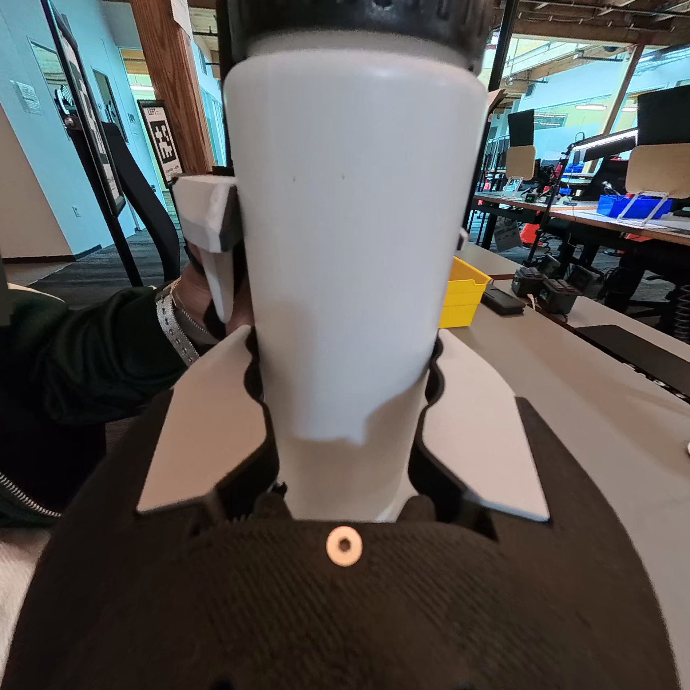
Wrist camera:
Estimate the distance from the camera to the spot at (87, 424).
28.1 centimetres.
How far from the camera would you say the spot at (341, 232) is?
7.4 centimetres.
Give me the range from the camera to the spot at (204, 304).
19.5 centimetres.
Where along the depth axis is the spot at (323, 444), counting from the camera?
11.4 centimetres.
